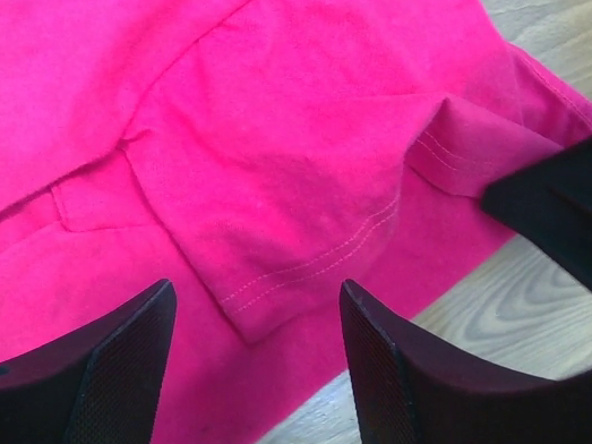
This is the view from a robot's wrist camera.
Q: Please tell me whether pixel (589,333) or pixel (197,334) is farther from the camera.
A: pixel (589,333)
